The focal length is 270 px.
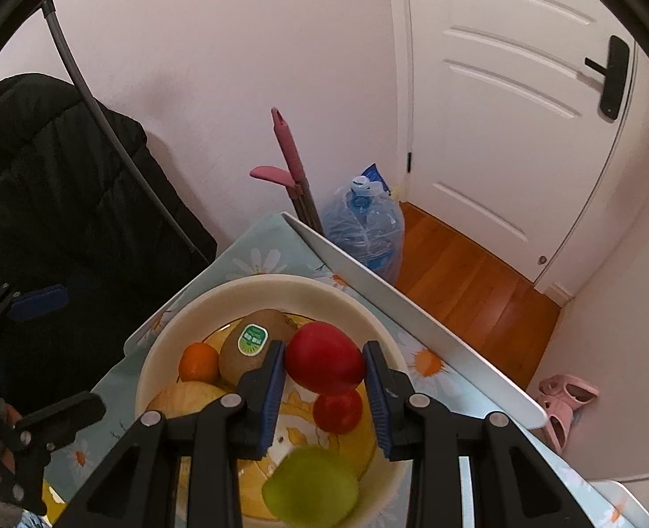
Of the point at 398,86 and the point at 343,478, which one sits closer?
the point at 343,478

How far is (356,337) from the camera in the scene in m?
0.178

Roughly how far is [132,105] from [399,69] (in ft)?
2.937

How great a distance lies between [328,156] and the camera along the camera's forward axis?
0.874 metres

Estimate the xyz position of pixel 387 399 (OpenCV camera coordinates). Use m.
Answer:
(0.021, 0.043, 0.078)

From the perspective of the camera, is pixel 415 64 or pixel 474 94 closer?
pixel 474 94

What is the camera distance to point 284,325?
0.173m

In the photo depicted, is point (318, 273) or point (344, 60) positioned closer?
point (318, 273)

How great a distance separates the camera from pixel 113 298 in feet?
1.104

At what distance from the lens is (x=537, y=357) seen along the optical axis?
0.777m

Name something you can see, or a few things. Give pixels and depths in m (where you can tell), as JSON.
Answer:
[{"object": "water jug", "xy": [361, 227]}, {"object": "green sticker", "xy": [251, 351], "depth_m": 0.158}, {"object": "black jacket", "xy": [56, 178]}, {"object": "cream bowl", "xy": [162, 351], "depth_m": 0.179}, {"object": "small red fruit", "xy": [337, 410], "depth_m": 0.141}, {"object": "larger red fruit", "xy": [324, 357], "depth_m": 0.104}]

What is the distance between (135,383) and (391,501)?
0.772 ft

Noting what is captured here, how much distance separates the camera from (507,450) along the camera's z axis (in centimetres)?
4.8

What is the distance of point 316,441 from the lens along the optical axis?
0.496 ft

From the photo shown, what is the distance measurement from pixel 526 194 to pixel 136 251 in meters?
1.152

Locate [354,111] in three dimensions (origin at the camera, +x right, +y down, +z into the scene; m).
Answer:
(0.103, -0.527, 0.829)

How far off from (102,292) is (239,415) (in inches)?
15.71

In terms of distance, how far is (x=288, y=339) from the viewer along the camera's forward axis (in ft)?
0.547
